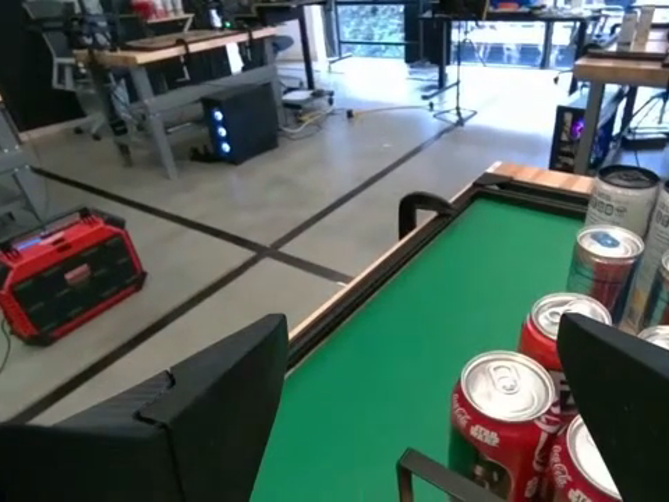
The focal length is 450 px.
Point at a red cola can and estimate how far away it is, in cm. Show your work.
Position in the image: (505, 424)
Endpoints: (452, 408), (553, 440)
Span in pixels = √((553 - 452)² + (440 - 408)²) = 106 px
Physical span ≈ 5.9 cm
Distance from the camera = focal length · physical span / span in pixels = 450 · 5.9 / 106 = 25.0 cm
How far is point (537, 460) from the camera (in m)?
0.259
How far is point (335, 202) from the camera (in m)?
2.952
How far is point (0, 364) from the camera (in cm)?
186.4
